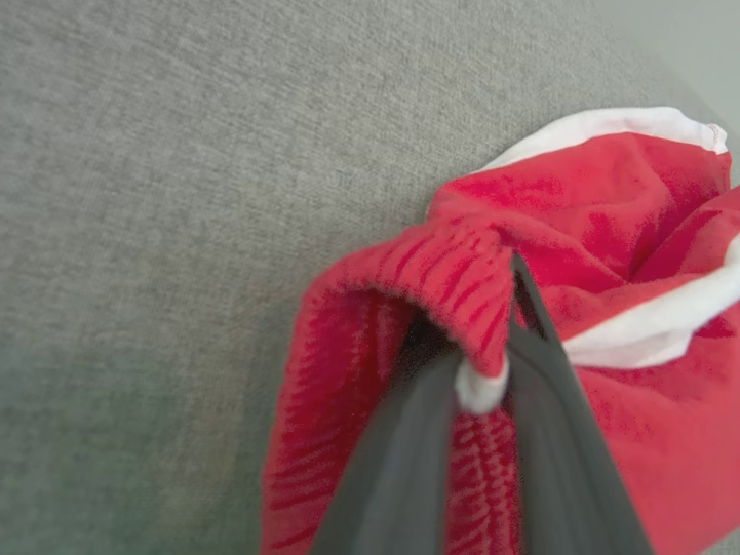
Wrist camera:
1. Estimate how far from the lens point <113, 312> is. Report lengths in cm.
It's 10.0 cm away.
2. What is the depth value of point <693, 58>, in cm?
The camera is 65.9 cm from point <693, 58>.
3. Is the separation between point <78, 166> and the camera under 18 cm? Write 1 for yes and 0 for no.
1
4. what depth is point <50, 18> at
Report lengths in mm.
101 mm or so.
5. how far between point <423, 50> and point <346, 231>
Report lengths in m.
Best guess: 0.067 m.
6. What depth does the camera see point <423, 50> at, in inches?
About 5.9 in from the camera.
